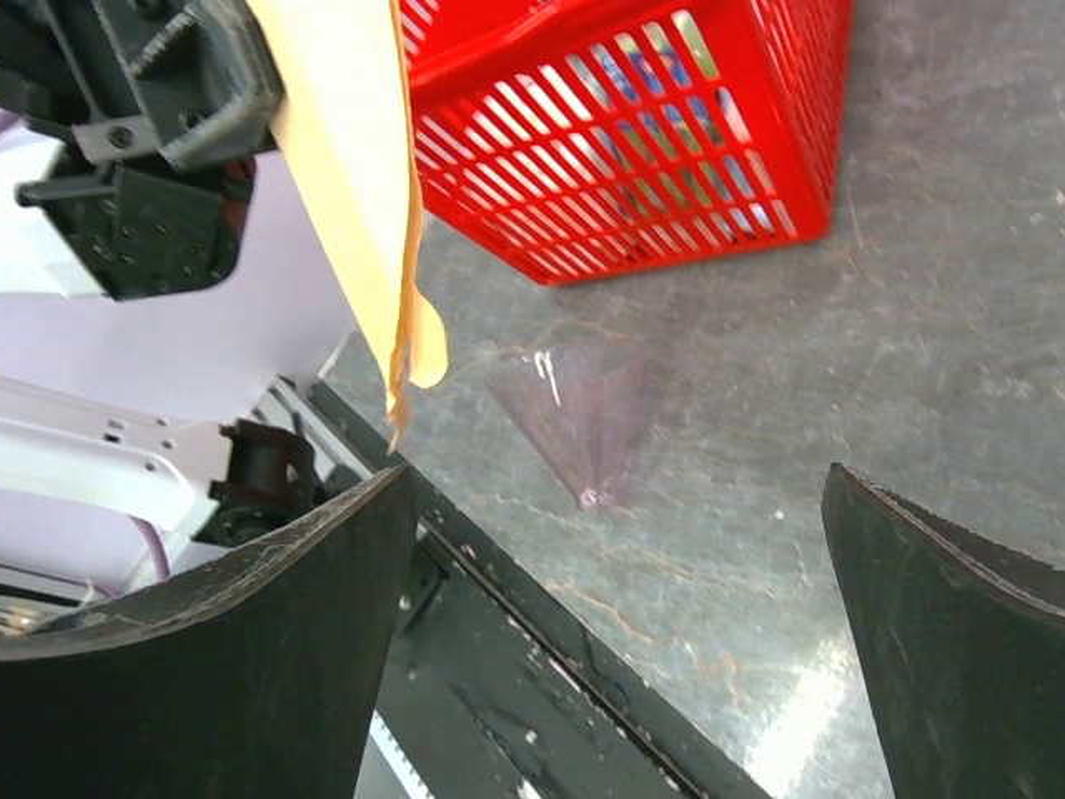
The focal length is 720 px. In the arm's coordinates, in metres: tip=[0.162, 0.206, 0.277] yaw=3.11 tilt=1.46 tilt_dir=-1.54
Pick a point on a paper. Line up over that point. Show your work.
Paper: pixel (333, 40)
Spot straight below the gripper: (908, 689)
Gap right in the picture ≈ -0.001 m
Gap up in the picture ≈ 0.042 m
Picture right, in the arm's axes = (cos(yaw), sin(yaw)) = (cos(3.11), sin(3.11)) = (-1.000, 0.032)
Picture up, in the arm's axes = (-sin(yaw), cos(yaw)) = (-0.032, -1.000)
Move = gap right · picture right + gap up · picture up = -0.001 · (-1.000, 0.032) + 0.042 · (-0.032, -1.000) = (0.000, -0.042) m
New position = tip + move = (0.162, 0.206) + (0.000, -0.042) = (0.162, 0.164) m
Distance to move = √(0.000² + (-0.042)²) = 0.042 m
Lined up before the move (within 0.02 m)? 0.042 ≥ 0.02, so no
